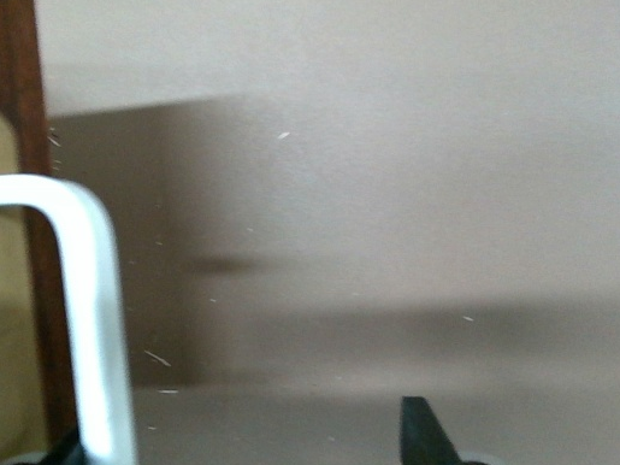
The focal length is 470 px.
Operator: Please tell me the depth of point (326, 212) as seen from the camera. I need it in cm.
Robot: 26.3 centimetres
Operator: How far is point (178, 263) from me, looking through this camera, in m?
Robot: 0.271 metres
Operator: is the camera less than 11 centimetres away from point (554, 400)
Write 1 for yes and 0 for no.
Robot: 0
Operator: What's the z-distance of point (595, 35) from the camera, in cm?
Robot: 24.8 centimetres
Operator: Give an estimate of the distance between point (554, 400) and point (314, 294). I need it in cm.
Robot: 14.3 centimetres
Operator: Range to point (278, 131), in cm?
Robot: 26.3 centimetres
